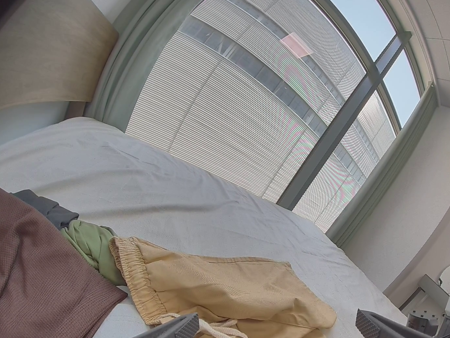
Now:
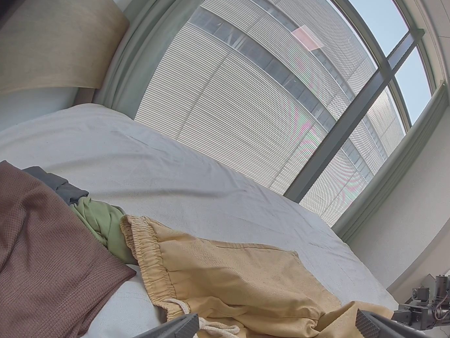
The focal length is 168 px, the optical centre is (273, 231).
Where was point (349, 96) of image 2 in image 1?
[339, 101]
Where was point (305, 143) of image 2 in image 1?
[297, 149]
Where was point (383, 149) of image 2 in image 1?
[374, 152]
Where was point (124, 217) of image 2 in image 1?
[112, 239]
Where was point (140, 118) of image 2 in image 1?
[132, 129]
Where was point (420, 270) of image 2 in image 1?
[416, 270]
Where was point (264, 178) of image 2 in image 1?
[258, 185]
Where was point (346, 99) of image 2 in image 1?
[336, 104]
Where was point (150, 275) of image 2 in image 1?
[140, 297]
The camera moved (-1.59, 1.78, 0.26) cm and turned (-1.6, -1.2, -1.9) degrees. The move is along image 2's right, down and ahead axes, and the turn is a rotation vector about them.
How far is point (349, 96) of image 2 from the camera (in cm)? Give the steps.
In image 1: (339, 101)
Lens distortion: too large to triangulate
Depth by eye ≈ 106.6 cm
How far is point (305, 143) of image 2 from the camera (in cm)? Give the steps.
In image 1: (297, 149)
Lens distortion: too large to triangulate
Depth by eye ≈ 124.0 cm
